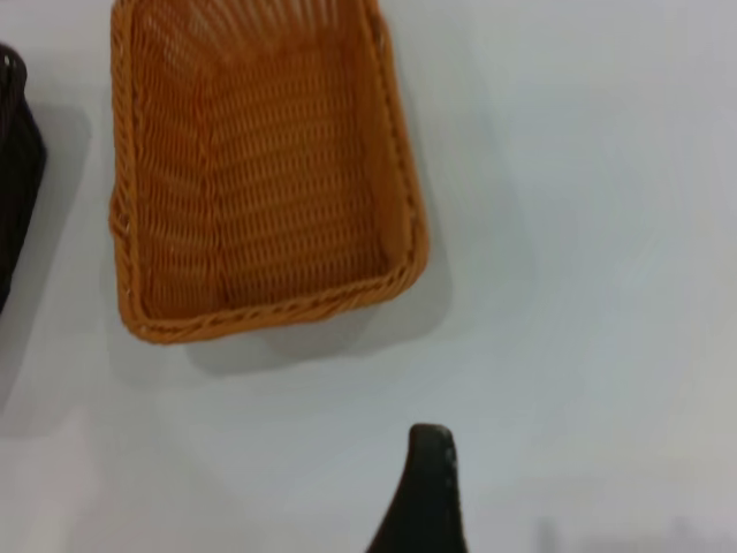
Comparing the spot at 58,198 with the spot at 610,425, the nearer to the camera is the spot at 610,425.
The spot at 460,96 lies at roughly 52.7 cm from the camera.
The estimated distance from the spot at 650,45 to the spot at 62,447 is 50.8 cm.
